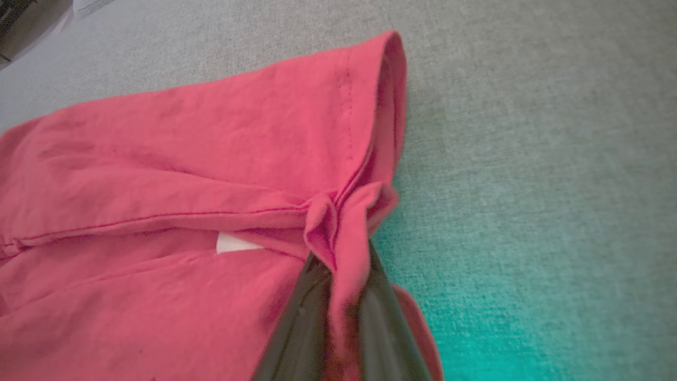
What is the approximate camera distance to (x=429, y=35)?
11.8 cm

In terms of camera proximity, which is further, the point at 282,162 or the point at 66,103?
the point at 66,103

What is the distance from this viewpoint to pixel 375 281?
7.4 cm

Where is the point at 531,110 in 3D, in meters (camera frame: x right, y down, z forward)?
(0.074, -0.039, 0.098)

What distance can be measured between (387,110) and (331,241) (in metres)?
0.056

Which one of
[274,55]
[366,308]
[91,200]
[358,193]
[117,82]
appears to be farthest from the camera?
[117,82]

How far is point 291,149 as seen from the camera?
4.25 inches

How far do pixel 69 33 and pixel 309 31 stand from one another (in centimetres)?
29.7

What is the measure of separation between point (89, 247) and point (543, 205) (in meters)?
0.191

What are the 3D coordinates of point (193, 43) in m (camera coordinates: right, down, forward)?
(-0.091, -0.106, 0.160)

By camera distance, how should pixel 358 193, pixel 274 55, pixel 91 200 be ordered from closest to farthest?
pixel 358 193 < pixel 91 200 < pixel 274 55

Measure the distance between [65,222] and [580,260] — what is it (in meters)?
0.204

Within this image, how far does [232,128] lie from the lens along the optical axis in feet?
0.382

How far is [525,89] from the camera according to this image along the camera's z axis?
0.101 meters

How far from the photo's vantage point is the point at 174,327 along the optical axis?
97mm

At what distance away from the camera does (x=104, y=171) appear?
0.116 meters

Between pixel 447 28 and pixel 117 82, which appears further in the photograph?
pixel 117 82

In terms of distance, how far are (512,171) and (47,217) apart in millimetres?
198

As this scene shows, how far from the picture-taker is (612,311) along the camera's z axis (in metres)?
0.078

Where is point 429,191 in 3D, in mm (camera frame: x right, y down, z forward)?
(34, -8, 99)

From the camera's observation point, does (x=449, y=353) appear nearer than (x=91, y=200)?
Yes

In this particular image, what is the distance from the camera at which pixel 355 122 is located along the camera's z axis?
10.0cm

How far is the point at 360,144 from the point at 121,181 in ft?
0.344
